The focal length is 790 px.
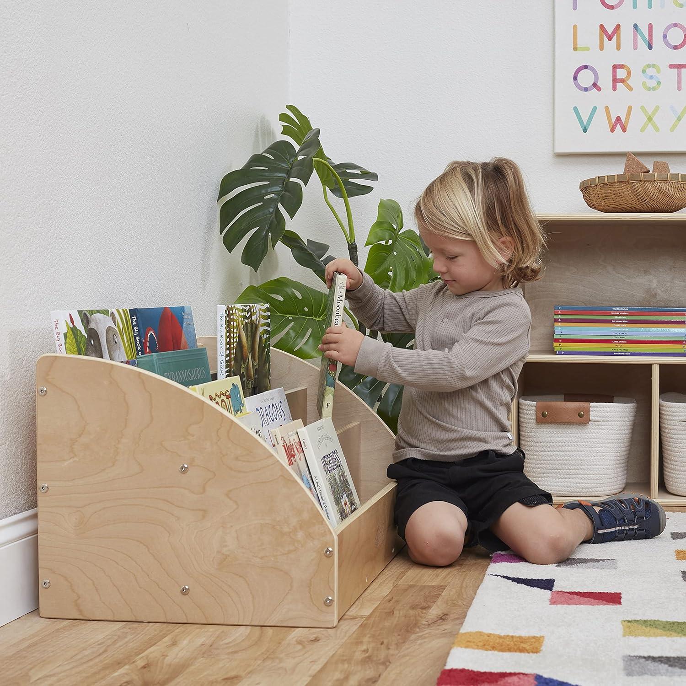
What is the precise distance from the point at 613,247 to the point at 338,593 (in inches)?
58.0

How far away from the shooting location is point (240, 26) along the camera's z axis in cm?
190

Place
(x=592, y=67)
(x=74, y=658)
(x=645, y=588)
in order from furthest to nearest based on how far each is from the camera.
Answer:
(x=592, y=67) → (x=645, y=588) → (x=74, y=658)

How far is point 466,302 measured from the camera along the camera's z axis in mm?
1458

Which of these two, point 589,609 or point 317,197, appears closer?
point 589,609

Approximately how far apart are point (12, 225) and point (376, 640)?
0.73m

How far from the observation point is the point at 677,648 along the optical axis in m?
0.87

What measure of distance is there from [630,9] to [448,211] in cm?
107

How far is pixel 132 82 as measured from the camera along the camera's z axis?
1.38m

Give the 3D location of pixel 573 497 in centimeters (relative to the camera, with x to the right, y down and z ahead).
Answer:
(55, 37, 189)

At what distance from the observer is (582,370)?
2.20 metres

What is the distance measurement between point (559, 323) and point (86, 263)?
3.86ft

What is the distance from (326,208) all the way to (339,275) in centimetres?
88

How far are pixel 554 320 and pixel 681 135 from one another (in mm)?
608

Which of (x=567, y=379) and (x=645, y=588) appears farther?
(x=567, y=379)

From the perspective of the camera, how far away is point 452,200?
4.64 ft

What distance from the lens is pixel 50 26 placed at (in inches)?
45.6

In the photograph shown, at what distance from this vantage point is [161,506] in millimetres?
1035

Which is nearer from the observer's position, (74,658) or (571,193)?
(74,658)

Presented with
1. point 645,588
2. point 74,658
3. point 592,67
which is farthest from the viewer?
point 592,67

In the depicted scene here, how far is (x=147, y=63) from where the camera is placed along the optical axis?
1.44m

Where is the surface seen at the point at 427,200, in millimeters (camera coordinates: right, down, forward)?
(155, -262, 1441)

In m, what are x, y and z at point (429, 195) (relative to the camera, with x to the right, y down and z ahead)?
(0.16, -0.27, 1.45)
